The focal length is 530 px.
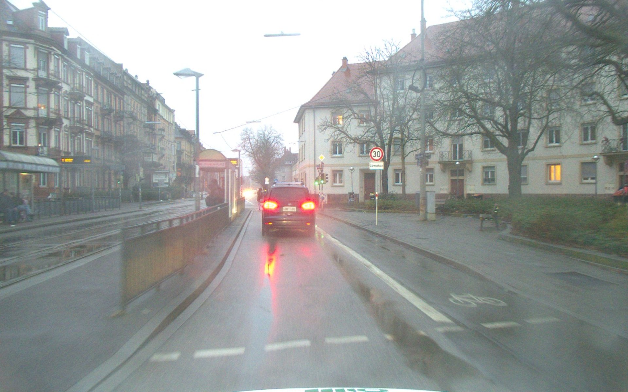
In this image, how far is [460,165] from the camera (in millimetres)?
51140

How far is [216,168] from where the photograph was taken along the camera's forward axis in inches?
886

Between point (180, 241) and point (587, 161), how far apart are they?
41762 millimetres

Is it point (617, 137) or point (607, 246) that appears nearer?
point (607, 246)

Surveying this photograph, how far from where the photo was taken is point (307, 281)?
9117mm

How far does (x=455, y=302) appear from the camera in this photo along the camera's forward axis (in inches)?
307

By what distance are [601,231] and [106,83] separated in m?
70.4

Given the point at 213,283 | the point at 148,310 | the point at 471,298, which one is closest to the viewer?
the point at 148,310

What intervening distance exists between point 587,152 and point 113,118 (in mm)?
61830

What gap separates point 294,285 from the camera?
881 centimetres

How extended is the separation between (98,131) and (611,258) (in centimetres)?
6835

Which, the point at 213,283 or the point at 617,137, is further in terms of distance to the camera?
the point at 617,137

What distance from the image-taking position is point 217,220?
49.6 ft

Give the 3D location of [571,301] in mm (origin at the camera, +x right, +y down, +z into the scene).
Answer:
(3705, 1526, 7765)

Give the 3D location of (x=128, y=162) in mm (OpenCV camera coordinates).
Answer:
(-25431, -3891, 70301)

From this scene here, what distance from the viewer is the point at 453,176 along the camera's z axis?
51.5m

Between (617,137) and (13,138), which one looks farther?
(13,138)

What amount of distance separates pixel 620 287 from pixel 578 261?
2.45 metres

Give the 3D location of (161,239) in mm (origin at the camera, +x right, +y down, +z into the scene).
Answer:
(-2222, 622, 7433)

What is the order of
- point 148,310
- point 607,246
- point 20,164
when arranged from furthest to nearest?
point 20,164
point 607,246
point 148,310

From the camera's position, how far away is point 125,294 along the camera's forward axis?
6095 millimetres

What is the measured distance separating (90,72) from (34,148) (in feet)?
55.7

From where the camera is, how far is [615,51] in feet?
36.8
